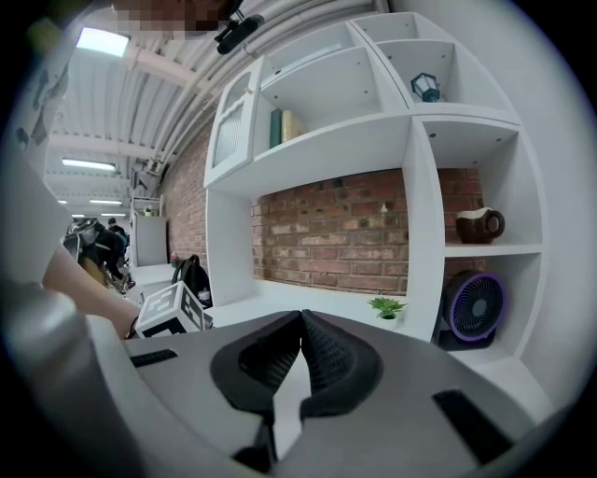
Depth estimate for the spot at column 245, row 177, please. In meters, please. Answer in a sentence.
The distance from the camera to the spot at column 245, row 177 is 0.484 m.
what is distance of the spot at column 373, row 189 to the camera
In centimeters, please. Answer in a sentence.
The spot at column 373, row 189 sits 51.2 cm from the camera.
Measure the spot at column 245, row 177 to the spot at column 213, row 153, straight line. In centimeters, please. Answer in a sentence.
The straight-line distance between the spot at column 245, row 177 and the spot at column 213, row 153 is 22.0 cm.
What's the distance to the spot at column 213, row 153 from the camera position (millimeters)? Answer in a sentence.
Measured from the camera, the spot at column 213, row 153 is 495 mm away.
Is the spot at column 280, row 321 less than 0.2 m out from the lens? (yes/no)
yes
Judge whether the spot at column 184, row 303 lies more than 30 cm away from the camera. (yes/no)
no
